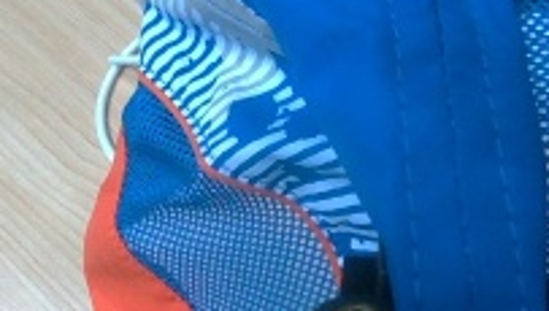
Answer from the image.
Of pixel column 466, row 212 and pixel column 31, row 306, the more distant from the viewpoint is pixel column 31, row 306.
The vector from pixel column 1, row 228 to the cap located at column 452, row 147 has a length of 31.9 centimeters.
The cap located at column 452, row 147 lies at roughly 7.7 centimeters from the camera.
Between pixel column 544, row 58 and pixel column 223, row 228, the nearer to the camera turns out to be pixel column 544, row 58.
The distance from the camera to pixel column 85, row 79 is 39.1 centimeters.
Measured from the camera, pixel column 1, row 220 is 34.7 centimeters away.
